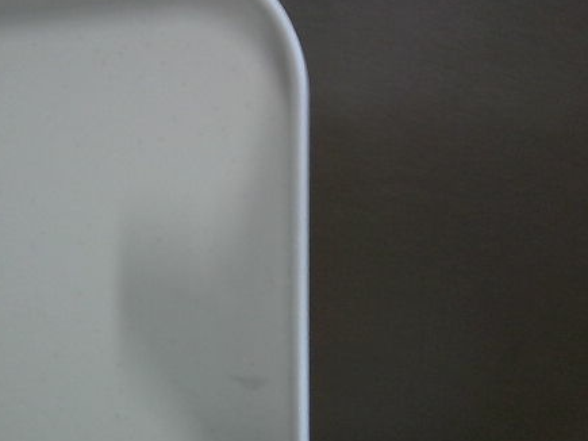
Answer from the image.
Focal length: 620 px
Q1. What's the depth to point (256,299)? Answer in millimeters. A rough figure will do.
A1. 192 mm

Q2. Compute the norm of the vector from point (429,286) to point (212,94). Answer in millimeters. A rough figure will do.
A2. 96 mm

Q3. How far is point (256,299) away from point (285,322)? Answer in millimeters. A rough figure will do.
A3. 11 mm

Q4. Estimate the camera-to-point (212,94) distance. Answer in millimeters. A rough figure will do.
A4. 189 mm

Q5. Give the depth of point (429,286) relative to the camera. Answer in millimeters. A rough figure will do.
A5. 214 mm

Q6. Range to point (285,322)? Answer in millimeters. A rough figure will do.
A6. 190 mm

